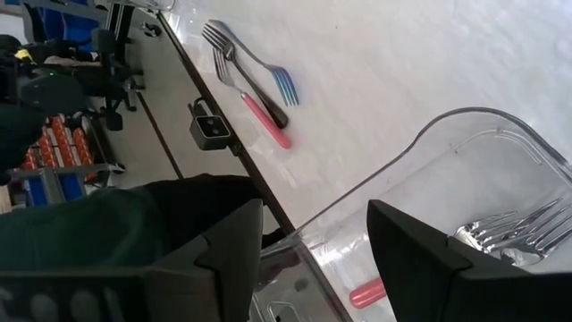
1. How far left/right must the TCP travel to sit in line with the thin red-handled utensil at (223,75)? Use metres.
left 0.112 meters
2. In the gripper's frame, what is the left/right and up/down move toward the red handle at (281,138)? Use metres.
left 0.021 meters, down 0.044 meters
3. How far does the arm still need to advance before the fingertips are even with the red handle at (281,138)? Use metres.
0.257 meters
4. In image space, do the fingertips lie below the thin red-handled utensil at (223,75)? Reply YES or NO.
YES
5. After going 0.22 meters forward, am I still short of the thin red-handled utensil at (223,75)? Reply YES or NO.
YES
